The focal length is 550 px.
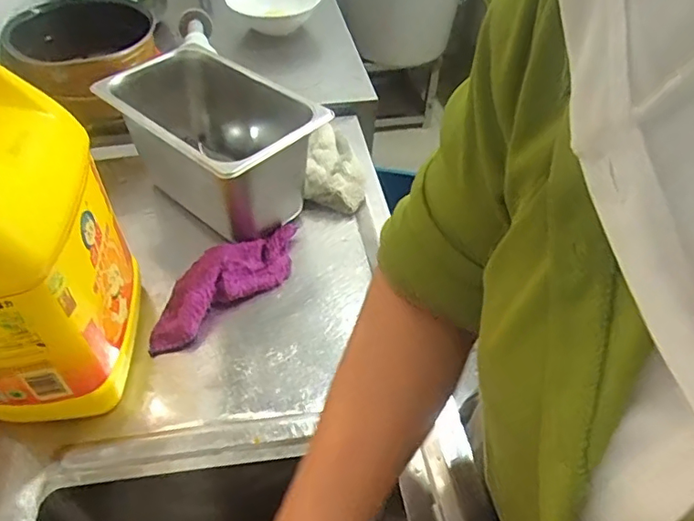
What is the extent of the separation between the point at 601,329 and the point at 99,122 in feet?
2.456

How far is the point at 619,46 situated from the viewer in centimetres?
19.1

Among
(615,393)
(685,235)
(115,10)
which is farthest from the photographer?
(115,10)

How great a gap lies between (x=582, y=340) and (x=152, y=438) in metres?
0.402

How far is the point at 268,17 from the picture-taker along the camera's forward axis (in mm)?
973

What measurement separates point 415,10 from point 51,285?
1505 millimetres

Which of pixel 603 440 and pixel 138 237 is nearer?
pixel 603 440

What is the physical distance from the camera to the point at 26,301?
1.212 feet

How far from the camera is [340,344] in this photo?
1.872 feet

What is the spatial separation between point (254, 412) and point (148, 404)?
0.103 m

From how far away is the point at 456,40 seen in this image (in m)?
2.001

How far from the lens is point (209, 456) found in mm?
480

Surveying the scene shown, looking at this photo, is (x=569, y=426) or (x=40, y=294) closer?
(x=569, y=426)

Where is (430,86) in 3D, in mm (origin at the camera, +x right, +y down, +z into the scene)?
(309, -650, 2066)

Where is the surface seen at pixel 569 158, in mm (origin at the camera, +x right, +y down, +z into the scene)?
(81, -37, 206)

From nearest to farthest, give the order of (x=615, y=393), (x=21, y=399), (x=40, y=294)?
(x=615, y=393), (x=40, y=294), (x=21, y=399)

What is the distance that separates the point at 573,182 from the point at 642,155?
2.5 cm

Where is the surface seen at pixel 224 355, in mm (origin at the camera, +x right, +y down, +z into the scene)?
(-126, 97, 549)

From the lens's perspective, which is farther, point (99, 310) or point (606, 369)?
point (99, 310)

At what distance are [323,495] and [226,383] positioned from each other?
0.226 meters

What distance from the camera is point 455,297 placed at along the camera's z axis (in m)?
0.350

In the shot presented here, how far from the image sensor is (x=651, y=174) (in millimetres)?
185

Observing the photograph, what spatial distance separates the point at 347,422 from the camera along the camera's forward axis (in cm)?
33.7
